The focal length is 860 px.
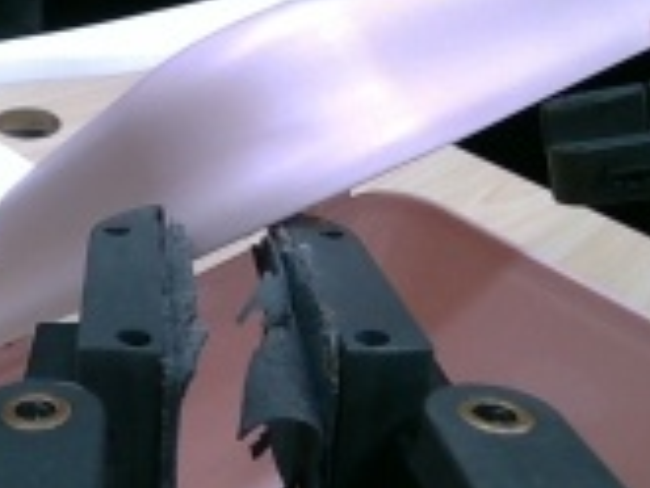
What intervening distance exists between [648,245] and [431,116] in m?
0.535

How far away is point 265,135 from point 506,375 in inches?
10.23

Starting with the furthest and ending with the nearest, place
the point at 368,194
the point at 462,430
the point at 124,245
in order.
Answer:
the point at 368,194 > the point at 124,245 > the point at 462,430

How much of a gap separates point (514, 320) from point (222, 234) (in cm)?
24.0

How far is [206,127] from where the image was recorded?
0.367 feet

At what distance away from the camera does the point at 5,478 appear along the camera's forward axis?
0.059 m

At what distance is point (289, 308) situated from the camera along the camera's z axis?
3.76 inches

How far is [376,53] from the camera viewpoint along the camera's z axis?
4.51 inches

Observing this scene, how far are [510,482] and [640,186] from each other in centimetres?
29.1

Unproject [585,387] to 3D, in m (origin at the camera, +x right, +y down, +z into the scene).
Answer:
(0.090, 0.052, 0.331)

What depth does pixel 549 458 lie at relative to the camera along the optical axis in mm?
69

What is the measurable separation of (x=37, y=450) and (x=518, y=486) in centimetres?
3.5

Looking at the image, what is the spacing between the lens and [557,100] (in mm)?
391

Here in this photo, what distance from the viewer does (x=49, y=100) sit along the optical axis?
0.631 metres

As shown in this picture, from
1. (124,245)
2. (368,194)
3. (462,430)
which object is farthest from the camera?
(368,194)

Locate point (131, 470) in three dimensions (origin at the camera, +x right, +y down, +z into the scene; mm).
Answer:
(-17, 21, 76)

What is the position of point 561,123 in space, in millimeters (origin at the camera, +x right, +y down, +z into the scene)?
(95, -50, 384)

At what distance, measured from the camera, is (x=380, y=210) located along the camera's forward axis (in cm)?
34.5

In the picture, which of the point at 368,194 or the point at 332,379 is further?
the point at 368,194

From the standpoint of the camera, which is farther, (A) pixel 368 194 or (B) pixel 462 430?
(A) pixel 368 194

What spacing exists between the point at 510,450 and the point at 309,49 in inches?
2.34

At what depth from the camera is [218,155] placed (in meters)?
0.112
